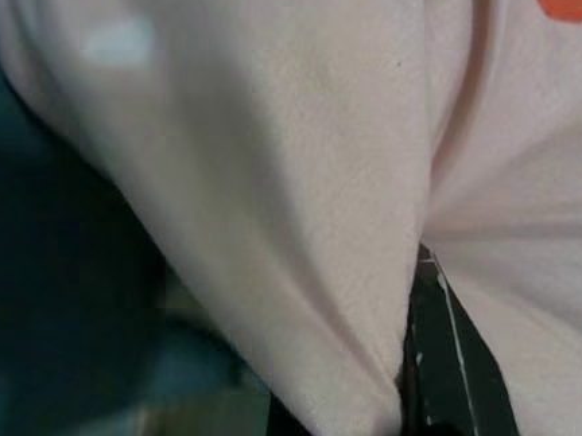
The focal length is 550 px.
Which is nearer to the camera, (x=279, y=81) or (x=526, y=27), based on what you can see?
(x=279, y=81)

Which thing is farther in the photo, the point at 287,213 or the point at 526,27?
the point at 526,27

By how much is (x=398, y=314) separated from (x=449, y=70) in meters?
0.04

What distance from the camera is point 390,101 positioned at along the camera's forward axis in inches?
2.79

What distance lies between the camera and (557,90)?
0.09 m

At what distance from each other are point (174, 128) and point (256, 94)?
0.045 feet

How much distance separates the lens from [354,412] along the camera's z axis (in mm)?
66

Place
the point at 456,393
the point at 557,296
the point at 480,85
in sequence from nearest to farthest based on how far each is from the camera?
the point at 456,393, the point at 480,85, the point at 557,296

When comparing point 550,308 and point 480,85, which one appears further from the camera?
point 550,308

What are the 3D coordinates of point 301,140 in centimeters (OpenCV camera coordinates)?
(0.1, -1.0, 6.8)

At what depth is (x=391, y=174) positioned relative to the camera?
0.231ft

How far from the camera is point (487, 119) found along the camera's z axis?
0.09m

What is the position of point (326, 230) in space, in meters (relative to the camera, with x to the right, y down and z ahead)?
(0.005, 0.002, 0.068)

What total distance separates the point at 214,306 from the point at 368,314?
20 millimetres

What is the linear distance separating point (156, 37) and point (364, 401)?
0.184 feet

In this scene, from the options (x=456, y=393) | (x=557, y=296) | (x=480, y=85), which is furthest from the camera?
(x=557, y=296)

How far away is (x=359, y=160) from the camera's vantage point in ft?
0.23

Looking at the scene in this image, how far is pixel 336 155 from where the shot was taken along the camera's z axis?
6.8cm

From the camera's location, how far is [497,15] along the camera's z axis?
0.08 meters

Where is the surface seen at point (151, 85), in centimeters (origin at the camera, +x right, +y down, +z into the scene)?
(-1.9, -1.8, 7.7)

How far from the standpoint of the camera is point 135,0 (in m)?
0.08
